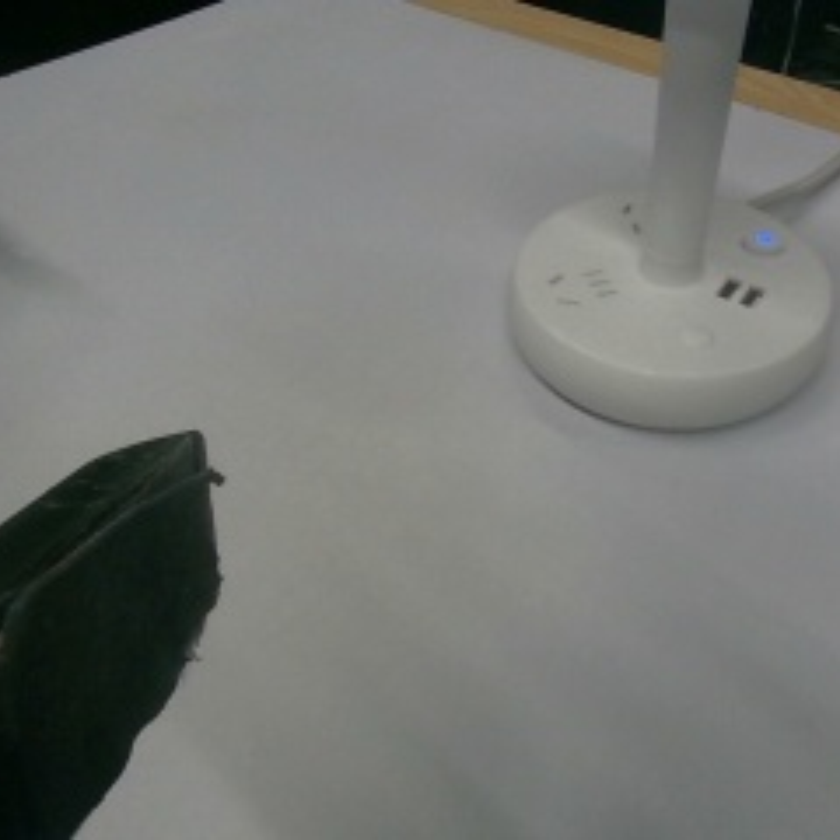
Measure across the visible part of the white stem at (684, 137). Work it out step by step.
Real size: about 2.2 cm
Edges: (654, 132), (723, 145)
Apparent size = sqrt((723 - 654)^2 + (145 - 132)^2) = 70 px
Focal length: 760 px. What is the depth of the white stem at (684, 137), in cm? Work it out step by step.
Distance = focal length * real size / apparent size = 760 * 2.2 / 70 = 23.9 cm
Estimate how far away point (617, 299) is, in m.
0.268
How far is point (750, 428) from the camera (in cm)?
26.5
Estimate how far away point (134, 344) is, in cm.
30.3
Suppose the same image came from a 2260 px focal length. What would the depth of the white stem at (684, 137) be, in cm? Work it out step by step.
Distance = focal length * real size / apparent size = 2260 * 2.2 / 70 = 71.0 cm
